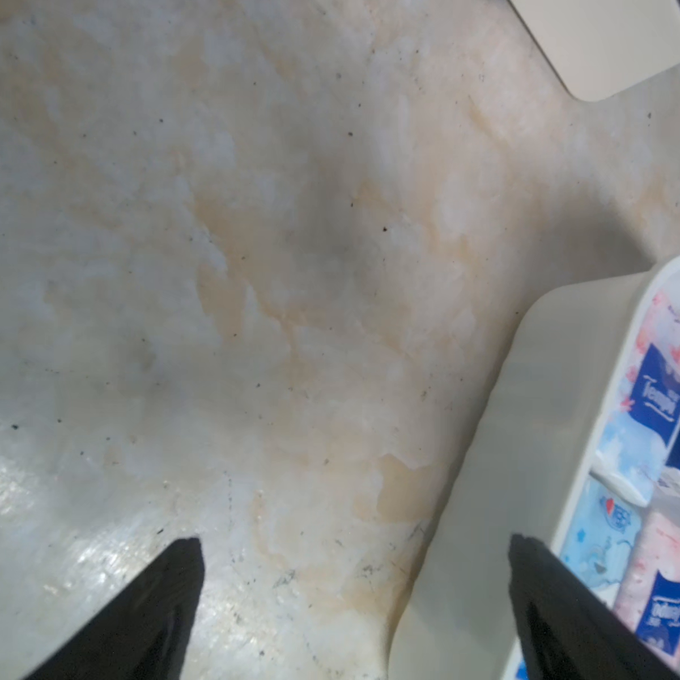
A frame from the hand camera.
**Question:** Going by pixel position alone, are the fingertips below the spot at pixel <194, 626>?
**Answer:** No.

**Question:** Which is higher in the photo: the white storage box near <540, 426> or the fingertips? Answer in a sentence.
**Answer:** In the photo, the white storage box near <540, 426> appears higher than the fingertips.

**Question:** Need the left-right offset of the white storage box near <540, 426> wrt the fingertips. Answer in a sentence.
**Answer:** The left/right displacement of the white storage box near <540, 426> relative to the tool tip is 2.8 in right.

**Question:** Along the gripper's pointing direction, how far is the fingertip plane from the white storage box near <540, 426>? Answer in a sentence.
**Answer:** The forward distance from the fingertips along the gripper's axis to the white storage box near <540, 426> is 2.4 in.

